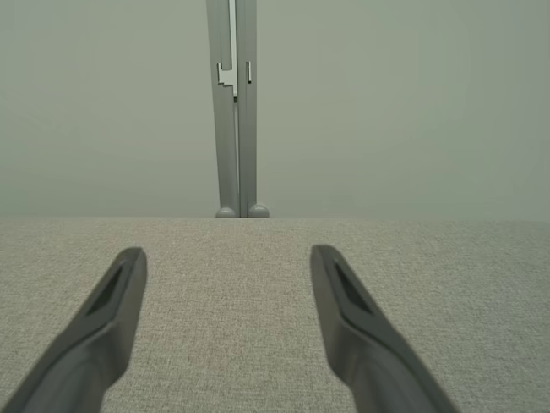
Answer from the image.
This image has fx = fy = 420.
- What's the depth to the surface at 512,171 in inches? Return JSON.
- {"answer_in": 28.9}
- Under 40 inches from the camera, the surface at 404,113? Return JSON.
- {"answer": true}
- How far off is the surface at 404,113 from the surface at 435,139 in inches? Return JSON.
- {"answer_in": 2.7}
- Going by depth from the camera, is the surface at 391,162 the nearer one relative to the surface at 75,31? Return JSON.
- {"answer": false}
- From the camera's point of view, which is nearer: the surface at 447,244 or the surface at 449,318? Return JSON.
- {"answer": "surface at 449,318"}
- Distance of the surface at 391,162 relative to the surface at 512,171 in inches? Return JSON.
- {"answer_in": 7.7}
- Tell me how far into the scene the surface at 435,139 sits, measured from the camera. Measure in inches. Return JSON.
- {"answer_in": 27.8}
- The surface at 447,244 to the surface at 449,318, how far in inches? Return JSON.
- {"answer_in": 4.7}
